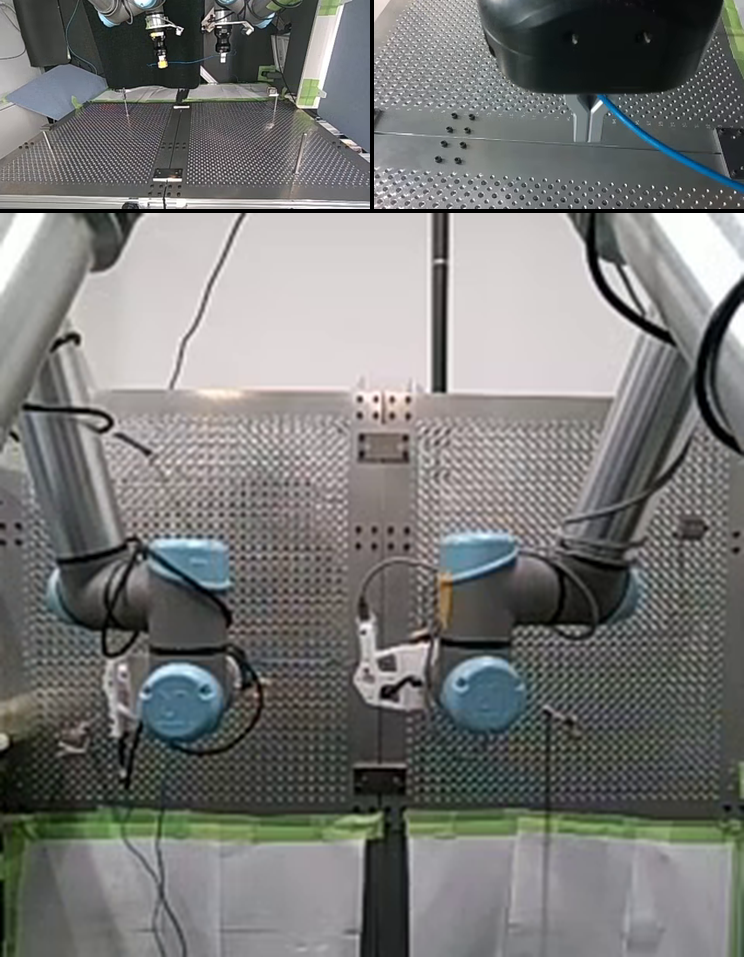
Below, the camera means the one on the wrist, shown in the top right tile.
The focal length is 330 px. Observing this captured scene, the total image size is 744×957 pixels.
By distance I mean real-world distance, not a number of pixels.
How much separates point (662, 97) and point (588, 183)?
23.0 centimetres

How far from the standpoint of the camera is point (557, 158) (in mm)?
522

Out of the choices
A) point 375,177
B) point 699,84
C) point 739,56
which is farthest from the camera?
point 739,56

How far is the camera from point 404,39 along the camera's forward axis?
2.386 ft

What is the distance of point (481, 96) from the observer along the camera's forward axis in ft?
2.01

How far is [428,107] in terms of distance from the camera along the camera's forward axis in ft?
1.94

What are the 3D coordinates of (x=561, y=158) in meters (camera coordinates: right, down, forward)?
(0.004, 0.085, 0.522)

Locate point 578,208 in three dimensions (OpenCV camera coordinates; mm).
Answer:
(27, 147, 463)

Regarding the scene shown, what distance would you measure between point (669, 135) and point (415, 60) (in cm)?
50.8

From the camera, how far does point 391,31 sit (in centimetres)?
74.5

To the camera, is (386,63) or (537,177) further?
(386,63)

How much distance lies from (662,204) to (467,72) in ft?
1.40

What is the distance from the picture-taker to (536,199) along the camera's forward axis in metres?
0.47

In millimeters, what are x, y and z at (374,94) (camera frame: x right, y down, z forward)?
(-335, -18, 612)

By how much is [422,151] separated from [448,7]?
41.9cm

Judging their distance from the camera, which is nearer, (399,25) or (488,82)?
(488,82)

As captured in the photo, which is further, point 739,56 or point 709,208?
point 739,56

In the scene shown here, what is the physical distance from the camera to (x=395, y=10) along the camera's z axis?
0.80 meters

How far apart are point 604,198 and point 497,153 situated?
0.597 feet

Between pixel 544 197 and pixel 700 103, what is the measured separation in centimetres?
33.6

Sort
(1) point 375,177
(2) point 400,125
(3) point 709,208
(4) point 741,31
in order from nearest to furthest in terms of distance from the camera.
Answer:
(3) point 709,208, (1) point 375,177, (2) point 400,125, (4) point 741,31

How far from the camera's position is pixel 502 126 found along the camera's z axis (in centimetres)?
56.5

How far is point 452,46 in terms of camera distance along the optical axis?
71.1cm
